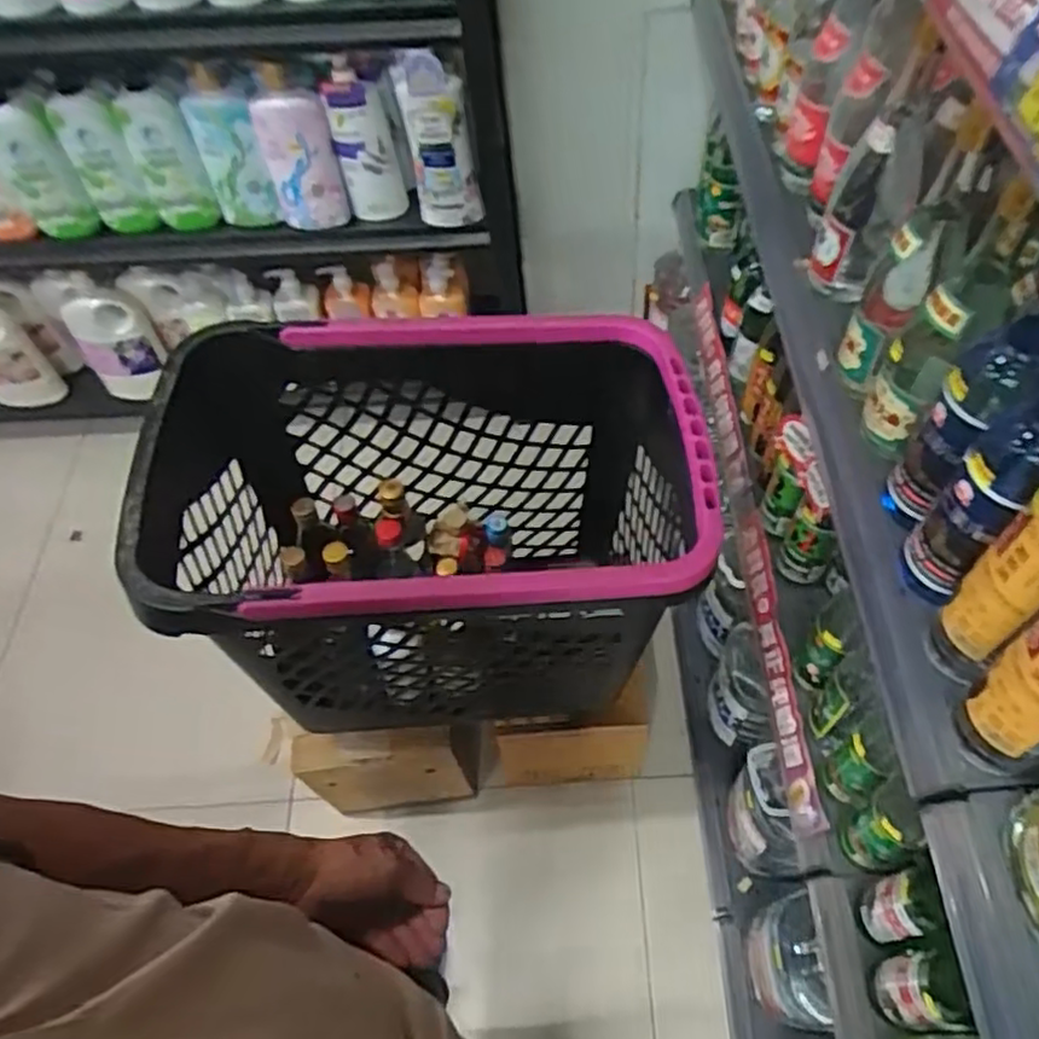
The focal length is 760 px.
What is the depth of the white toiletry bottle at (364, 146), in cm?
130.2
